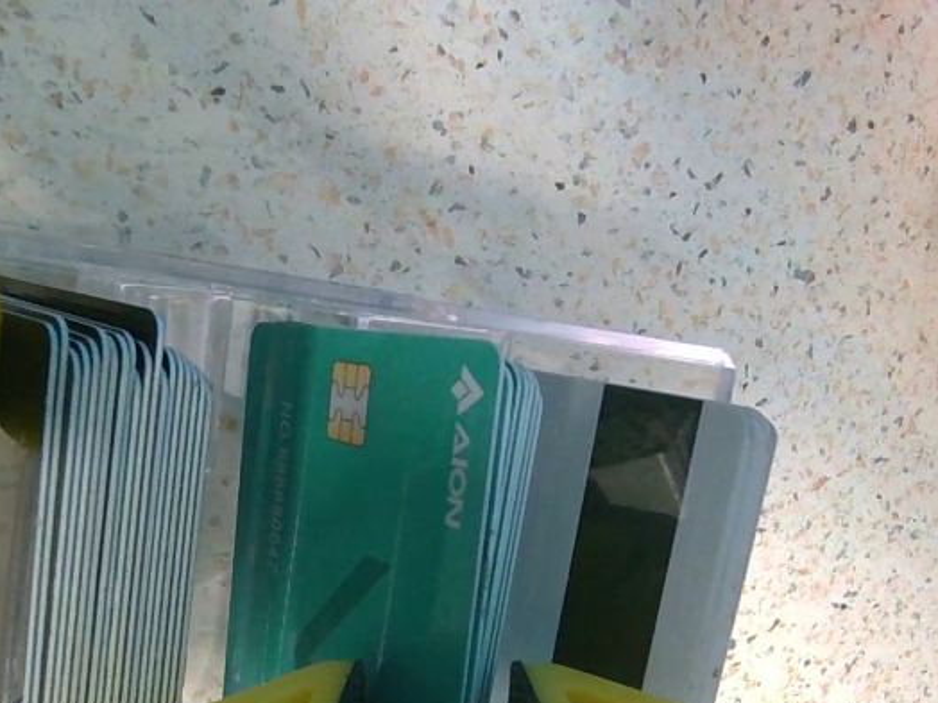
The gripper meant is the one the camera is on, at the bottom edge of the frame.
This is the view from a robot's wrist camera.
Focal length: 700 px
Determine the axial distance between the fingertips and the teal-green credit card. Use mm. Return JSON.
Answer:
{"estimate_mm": 5}
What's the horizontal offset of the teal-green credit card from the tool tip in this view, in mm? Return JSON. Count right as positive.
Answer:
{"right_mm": -7}
